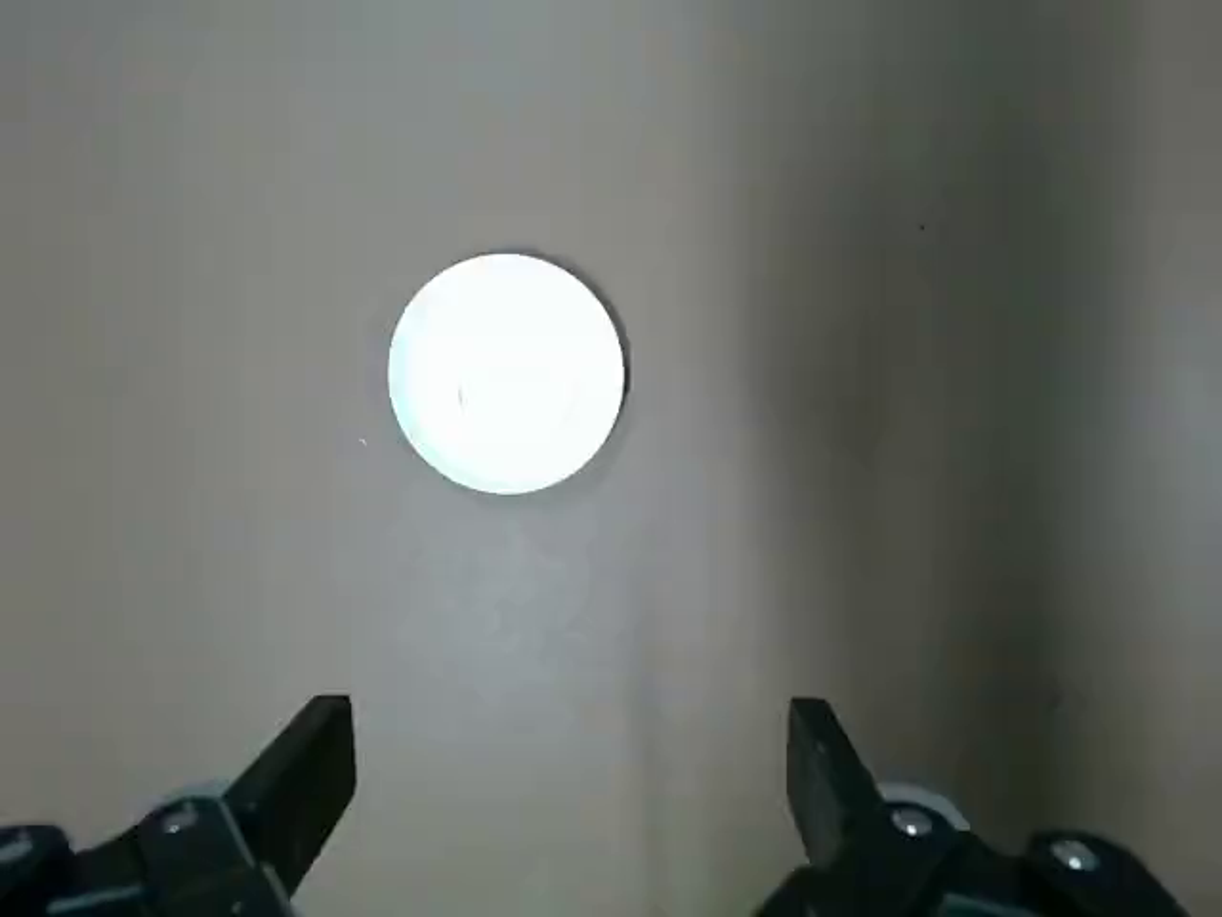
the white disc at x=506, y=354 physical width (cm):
19
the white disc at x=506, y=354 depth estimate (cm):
59
